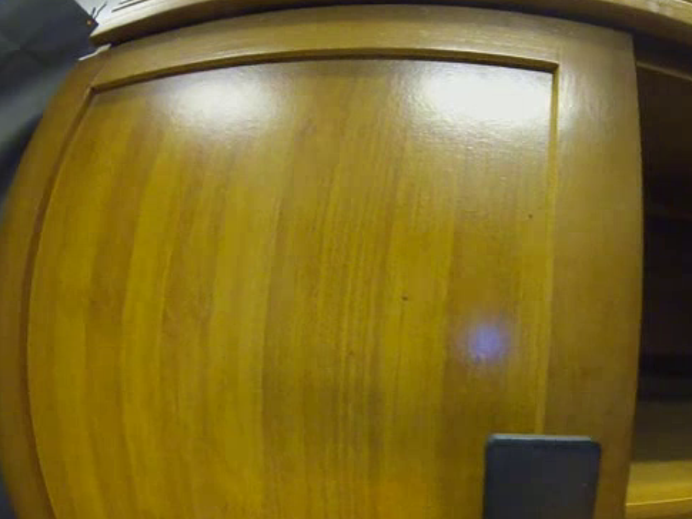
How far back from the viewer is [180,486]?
14.0cm

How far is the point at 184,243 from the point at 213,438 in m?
0.07

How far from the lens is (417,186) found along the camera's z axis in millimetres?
145

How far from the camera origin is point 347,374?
0.14m

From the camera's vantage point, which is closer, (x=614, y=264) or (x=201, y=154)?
(x=614, y=264)

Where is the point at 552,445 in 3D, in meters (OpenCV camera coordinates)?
(0.045, 0.048, 0.087)

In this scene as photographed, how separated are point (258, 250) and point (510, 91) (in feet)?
0.34

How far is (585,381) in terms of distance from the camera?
0.12 m

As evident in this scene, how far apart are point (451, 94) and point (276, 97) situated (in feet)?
0.21

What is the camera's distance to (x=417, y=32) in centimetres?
15.8

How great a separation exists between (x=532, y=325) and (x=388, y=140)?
0.08 metres

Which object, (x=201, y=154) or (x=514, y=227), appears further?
(x=201, y=154)

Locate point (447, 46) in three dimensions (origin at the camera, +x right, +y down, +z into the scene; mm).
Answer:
(29, -92, 154)

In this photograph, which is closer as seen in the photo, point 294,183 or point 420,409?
point 420,409

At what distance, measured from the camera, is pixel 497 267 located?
0.14 m

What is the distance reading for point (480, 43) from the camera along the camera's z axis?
0.499 ft

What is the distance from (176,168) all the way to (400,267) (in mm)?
96

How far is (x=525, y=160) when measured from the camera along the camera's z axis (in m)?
0.14

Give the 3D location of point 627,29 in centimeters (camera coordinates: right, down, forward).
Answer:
(10.4, -12.2, 14.9)

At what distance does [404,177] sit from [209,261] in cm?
7.1

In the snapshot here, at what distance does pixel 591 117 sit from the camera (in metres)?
0.14
